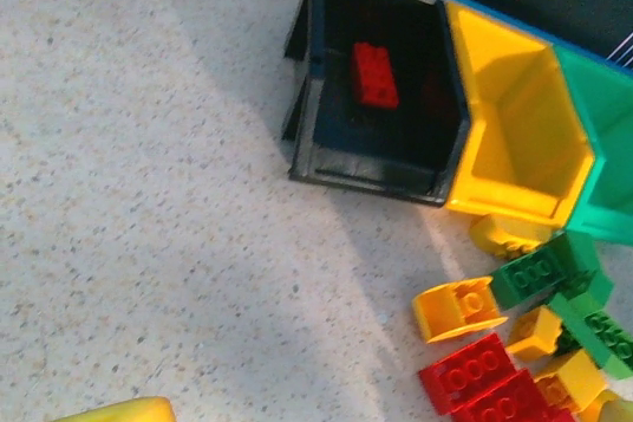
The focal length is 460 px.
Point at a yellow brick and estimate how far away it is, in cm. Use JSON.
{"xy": [570, 381], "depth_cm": 32.5}
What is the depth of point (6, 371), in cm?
21.8
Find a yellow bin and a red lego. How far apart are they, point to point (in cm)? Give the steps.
Yellow bin: pixel (526, 162), depth ≈ 43.8 cm
Red lego: pixel (457, 380), depth ≈ 30.2 cm
Difference in the image plane ≈ 19.2 cm
Depth difference = 43.8 − 30.2 = 13.6 cm
Total distance = √(difference in the image plane² + depth difference²) = √(19.2² + 13.6²) = 23.5 cm
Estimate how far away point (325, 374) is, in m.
0.285
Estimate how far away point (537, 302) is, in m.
0.388
